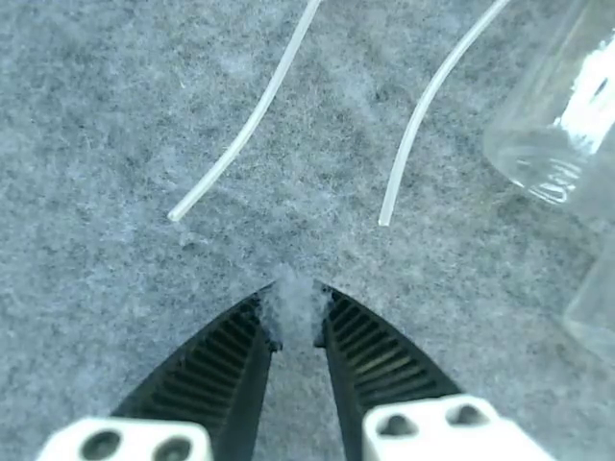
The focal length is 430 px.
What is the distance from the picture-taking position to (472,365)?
0.13m

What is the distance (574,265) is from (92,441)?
0.13 m

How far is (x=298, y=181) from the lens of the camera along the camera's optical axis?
0.453 feet

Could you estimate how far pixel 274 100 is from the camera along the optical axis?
140mm

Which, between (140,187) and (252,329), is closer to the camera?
(252,329)

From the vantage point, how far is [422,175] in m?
0.14

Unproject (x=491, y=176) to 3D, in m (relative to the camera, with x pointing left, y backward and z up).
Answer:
(-0.057, -0.135, 0.016)

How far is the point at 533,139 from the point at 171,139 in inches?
4.49

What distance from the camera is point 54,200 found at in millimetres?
144

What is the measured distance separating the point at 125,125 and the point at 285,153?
5.4 centimetres

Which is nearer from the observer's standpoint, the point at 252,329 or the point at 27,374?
the point at 252,329

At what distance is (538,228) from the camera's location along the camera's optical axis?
0.13 m

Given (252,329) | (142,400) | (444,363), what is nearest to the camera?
(142,400)

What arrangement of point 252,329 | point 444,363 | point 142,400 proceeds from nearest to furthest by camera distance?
1. point 142,400
2. point 252,329
3. point 444,363

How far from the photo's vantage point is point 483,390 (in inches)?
5.17

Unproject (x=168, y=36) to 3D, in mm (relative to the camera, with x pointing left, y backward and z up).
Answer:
(46, -144, 64)

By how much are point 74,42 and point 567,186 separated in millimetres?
166

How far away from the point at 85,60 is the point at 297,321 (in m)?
0.11

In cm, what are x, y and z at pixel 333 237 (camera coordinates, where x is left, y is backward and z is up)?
(-0.9, -13.7, -0.3)

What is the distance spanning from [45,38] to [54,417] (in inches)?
4.95

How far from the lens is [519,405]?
5.13 inches

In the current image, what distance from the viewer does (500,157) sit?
0.442ft
